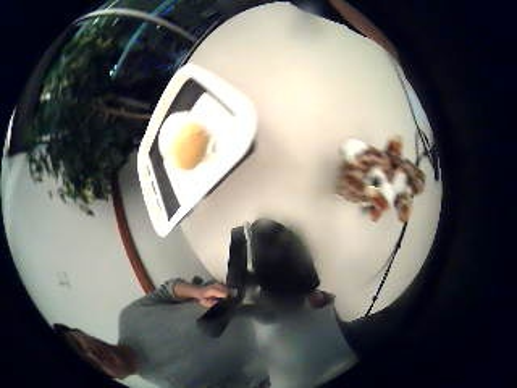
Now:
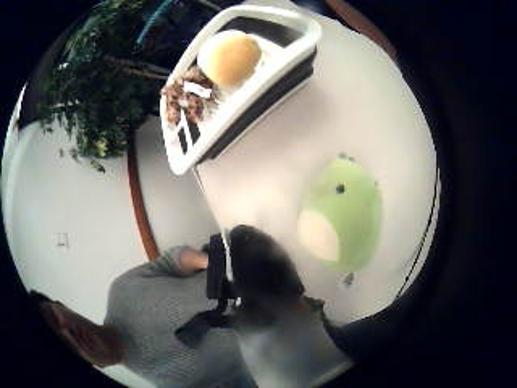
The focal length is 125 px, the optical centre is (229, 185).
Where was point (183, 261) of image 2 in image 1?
[177, 291]
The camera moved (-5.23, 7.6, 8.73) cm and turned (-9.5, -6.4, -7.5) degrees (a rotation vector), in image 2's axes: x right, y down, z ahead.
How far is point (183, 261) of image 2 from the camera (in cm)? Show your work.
Same point in image 1: (177, 291)
Lens distortion: too large to triangulate
Depth ≈ 39.4 cm
